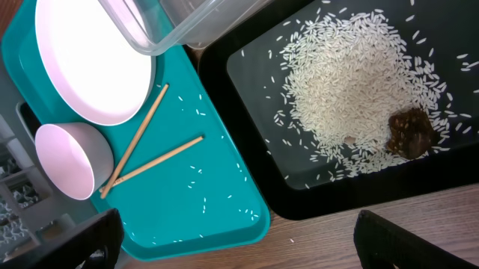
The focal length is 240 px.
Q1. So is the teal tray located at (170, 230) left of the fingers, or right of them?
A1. left

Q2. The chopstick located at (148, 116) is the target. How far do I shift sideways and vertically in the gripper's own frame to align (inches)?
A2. left 4.5, down 1.5

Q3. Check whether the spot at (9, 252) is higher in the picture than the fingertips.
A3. no

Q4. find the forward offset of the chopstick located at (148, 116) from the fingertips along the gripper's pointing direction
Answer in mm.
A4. 217

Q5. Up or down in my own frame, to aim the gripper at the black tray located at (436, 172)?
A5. down

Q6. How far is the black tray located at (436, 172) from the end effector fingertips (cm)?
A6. 20.7

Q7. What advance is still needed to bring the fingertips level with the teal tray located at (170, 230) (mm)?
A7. 206

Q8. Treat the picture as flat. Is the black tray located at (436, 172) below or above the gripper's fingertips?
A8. above

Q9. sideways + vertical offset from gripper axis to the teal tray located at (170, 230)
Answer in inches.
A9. left 4.2, down 8.7

